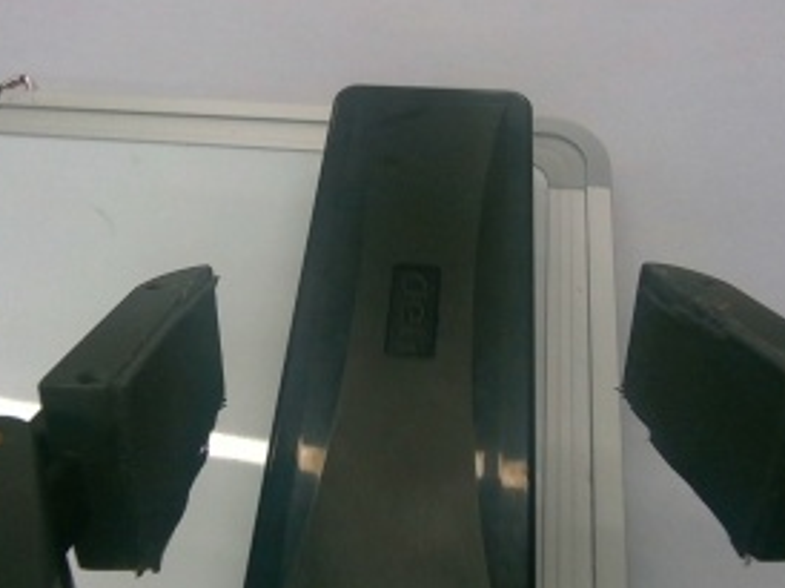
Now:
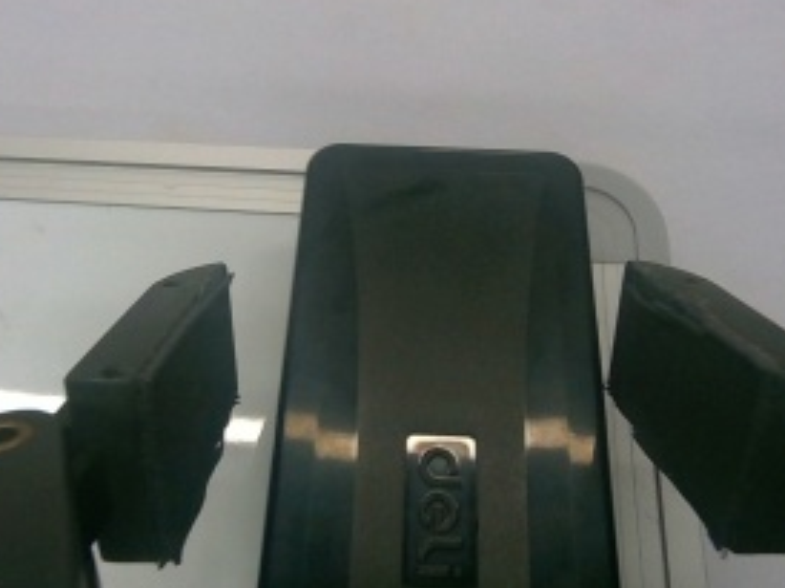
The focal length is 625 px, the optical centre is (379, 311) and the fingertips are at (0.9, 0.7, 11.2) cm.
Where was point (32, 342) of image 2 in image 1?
[131, 243]
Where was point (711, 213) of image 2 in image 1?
[656, 162]
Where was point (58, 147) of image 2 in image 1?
[151, 103]
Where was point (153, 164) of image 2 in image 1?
[220, 117]
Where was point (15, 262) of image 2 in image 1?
[119, 185]
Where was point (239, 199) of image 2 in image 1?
[282, 141]
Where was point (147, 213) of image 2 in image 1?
[216, 152]
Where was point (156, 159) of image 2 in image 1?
[222, 112]
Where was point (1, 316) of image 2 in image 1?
[111, 224]
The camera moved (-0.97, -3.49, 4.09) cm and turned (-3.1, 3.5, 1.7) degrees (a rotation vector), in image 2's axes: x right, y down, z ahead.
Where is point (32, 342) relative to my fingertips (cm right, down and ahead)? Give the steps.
Match in image 1: (131, 243)
Lens distortion: small
Corrected for the turn = (131, 243) rotated by (3.1, -3.5, -1.7) degrees = (81, 214)
Shift in y = 214 − 342 = -128 px
Pixels from centre = 214 − 311 = -97 px
Depth = (focal length × move down − pixels from centre × move ahead) ÷ shift = (625 × (-3.49) − (-97) × 4.09) ÷ (-128) = (-2181.25 − (-396.73)) ÷ (-128) = -1784.52 ÷ (-128) = 13.9 cm
Right of the camera = (x − centre x) × depth ÷ focal length = (32 − 379) × 13.9 ÷ 625 = -7.7 cm
Down from the camera = (y − centre y) × depth ÷ focal length = (342 − 311) × 13.9 ÷ 625 = 0.7 cm
From the fingertips = (right, down, depth) − fingertips = (-7.7, 0.7, 13.9) − (0.9, 0.7, 11.2) = (-8.6, 0.0, 2.7) cm
Is that point where the fingertips would close? no
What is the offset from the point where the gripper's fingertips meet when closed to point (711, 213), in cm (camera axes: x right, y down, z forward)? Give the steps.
Match in image 1: (656, 162)
Lens distortion: small
Corrected for the turn = (656, 162) rotated by (3.1, -3.5, -1.7) degrees = (610, 122)
Shift in x = 610 − 711 = -101 px
Pixels from centre = 610 − 379 = 231 px
Depth = (focal length × move right − pixels from centre × move ahead) ÷ shift = (625 × (-0.97) − 231 × 4.09) ÷ (-101) = (-606.25 − 944.79) ÷ (-101) = -1551.04 ÷ (-101) = 15.4 cm
Right of the camera = (x − centre x) × depth ÷ focal length = (711 − 379) × 15.4 ÷ 625 = 8.2 cm
Down from the camera = (y − centre y) × depth ÷ focal length = (213 − 311) × 15.4 ÷ 625 = -2.4 cm
From the fingertips = (right, down, depth) − fingertips = (8.2, -2.4, 15.4) − (0.9, 0.7, 11.2) = (7.3, -3.1, 4.2) cm
Is that point where the fingertips would close? no
